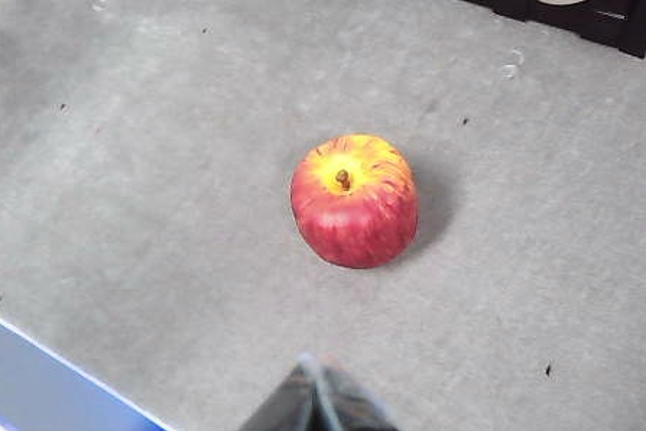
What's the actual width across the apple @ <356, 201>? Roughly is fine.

It measures about 7 cm.

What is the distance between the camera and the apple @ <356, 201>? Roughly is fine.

About 34 cm from the camera.

